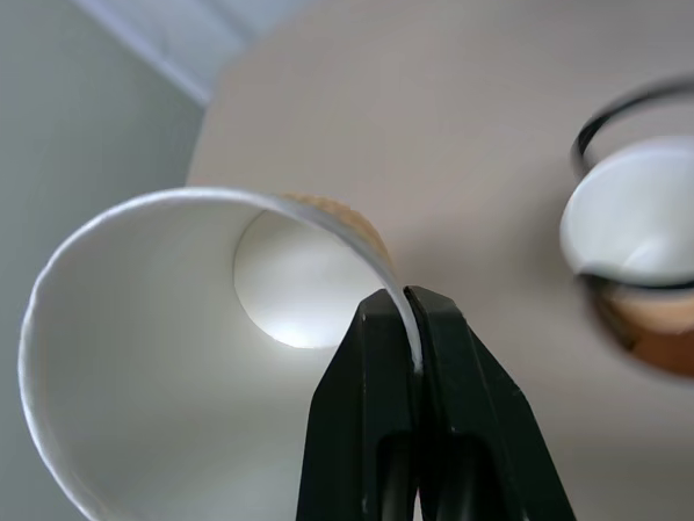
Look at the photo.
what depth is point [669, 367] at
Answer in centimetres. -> 24.4
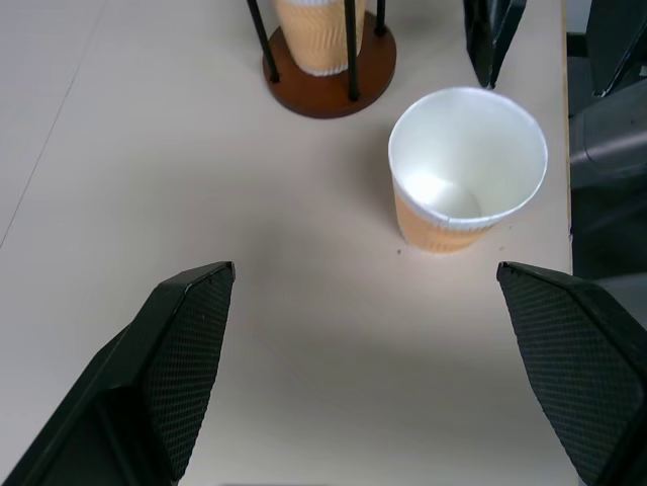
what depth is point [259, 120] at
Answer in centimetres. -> 31.1
